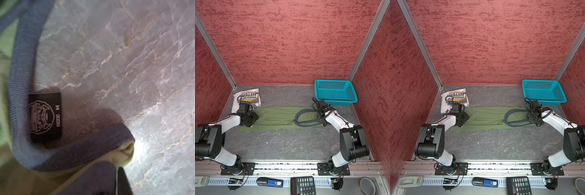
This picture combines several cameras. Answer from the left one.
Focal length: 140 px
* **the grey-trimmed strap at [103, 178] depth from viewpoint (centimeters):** 8.4
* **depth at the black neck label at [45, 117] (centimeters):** 12.3
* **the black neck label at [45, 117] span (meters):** 0.042
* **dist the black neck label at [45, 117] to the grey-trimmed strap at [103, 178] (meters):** 0.071
